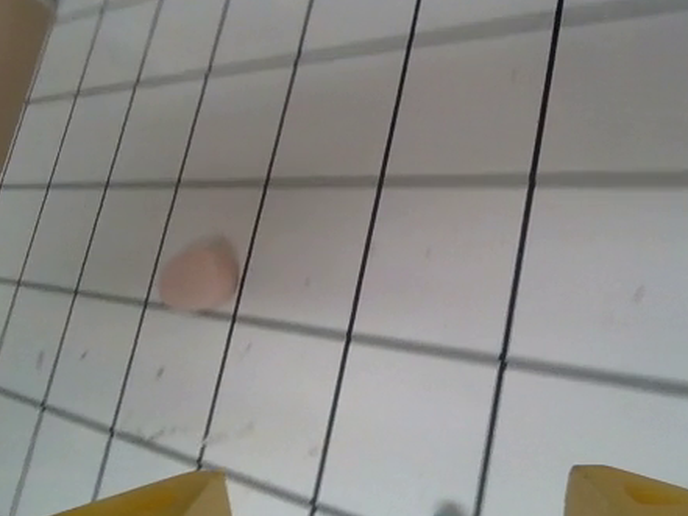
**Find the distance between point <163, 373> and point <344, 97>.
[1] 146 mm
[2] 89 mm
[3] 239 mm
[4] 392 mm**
[3]

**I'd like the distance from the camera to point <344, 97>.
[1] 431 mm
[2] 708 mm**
[1]

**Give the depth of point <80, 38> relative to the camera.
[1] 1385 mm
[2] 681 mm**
[2]

